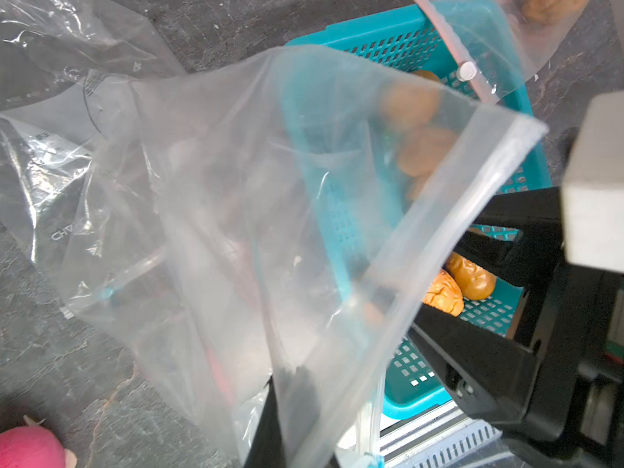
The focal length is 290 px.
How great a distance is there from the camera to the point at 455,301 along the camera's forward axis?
360 mm

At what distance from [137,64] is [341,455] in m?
0.393

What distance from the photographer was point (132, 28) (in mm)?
313

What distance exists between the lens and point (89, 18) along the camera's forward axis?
0.298 m

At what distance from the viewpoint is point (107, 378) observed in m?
0.315

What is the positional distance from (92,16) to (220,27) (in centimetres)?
13.8

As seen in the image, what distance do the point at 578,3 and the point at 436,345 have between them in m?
0.525

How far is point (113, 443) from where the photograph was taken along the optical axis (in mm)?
318

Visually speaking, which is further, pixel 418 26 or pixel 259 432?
pixel 418 26

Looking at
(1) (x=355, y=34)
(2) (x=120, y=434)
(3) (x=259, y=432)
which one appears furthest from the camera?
(2) (x=120, y=434)

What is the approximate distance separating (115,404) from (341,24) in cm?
44.1

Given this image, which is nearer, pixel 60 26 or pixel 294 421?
pixel 294 421

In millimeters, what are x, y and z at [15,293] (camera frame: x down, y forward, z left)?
(60, 291, 316)

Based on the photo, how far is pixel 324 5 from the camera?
0.374 m

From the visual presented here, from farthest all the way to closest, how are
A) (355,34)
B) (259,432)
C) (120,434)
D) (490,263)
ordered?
(120,434) > (355,34) > (490,263) > (259,432)

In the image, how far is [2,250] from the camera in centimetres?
28.6

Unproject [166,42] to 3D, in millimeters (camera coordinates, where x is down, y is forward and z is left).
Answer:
(-210, 324, 171)

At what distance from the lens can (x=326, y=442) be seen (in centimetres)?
6.8

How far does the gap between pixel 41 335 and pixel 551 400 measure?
16.57 inches

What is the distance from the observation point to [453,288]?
361 millimetres

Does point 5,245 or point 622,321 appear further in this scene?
point 5,245

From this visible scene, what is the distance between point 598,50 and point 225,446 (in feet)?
2.577

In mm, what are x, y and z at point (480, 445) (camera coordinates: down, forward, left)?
(282, 444, -238)
